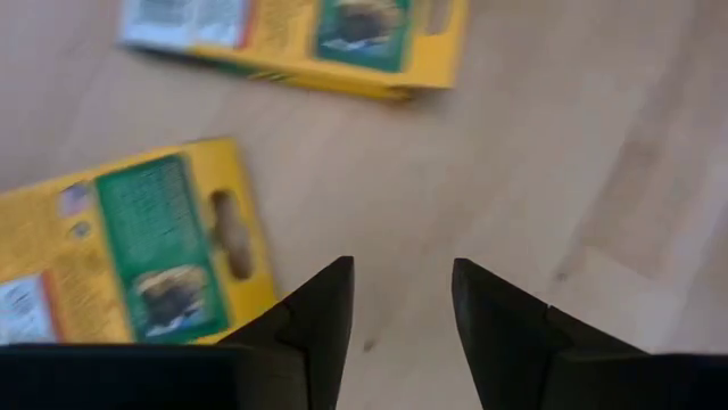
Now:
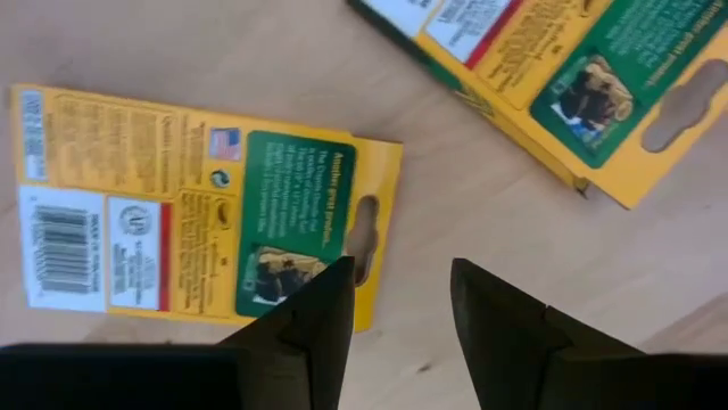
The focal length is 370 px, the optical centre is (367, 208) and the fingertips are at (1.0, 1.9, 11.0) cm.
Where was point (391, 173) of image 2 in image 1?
[230, 163]
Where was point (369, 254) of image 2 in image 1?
[246, 243]
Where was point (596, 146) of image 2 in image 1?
[393, 54]
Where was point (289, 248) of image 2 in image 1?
[163, 266]
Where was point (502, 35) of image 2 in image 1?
[260, 12]
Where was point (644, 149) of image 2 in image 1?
[435, 35]
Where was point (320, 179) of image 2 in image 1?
[166, 192]
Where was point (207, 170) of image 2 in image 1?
[67, 227]
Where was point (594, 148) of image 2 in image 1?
[392, 57]
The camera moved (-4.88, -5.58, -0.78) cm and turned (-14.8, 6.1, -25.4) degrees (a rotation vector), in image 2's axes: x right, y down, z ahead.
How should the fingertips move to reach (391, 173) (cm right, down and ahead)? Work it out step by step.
Match in image 1: (230, 163)
Lens distortion: small
Without the rotation = (230, 163) rotated by (14.8, -6.1, 25.4) degrees = (230, -15)
Disparity in y = -15 - 173 = -188 px
Pixels from centre = -15 - 208 = -223 px
Depth = (focal length · move down - pixels from centre · move ahead) / disparity = (370 · (-5.58) - (-223) · (-0.78)) / (-188) = (-2064.6 - 173.94) / (-188) = -2238.54 / (-188) = 11.9 cm
Right of the camera = (x - centre x) · depth / focal length = (391 - 367) · 11.9 / 370 = 0.8 cm
Down from the camera = (y - centre y) · depth / focal length = (173 - 208) · 11.9 / 370 = -1.1 cm
Offset = (right, down, depth) - fingertips = (0.8, -1.1, 11.9) - (1.0, 1.9, 11.0) = (-0.2, -3.0, 0.9) cm
Between the fingers? no
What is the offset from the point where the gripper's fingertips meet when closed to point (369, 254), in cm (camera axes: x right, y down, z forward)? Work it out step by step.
Match in image 1: (246, 243)
Lens distortion: small
Without the rotation = (246, 243) rotated by (14.8, -6.1, 25.4) degrees = (216, 80)
Disparity in y = 80 - 254 = -174 px
Pixels from centre = 80 - 208 = -128 px
Depth = (focal length · move down - pixels from centre · move ahead) / disparity = (370 · (-5.58) - (-128) · (-0.78)) / (-174) = (-2064.6 - 99.84) / (-174) = -2164.44 / (-174) = 12.4 cm
Right of the camera = (x - centre x) · depth / focal length = (369 - 367) · 12.4 / 370 = 0.1 cm
Down from the camera = (y - centre y) · depth / focal length = (254 - 208) · 12.4 / 370 = 1.5 cm
Offset = (right, down, depth) - fingertips = (0.1, 1.5, 12.4) - (1.0, 1.9, 11.0) = (-0.9, -0.4, 1.4) cm
Between the fingers? maybe
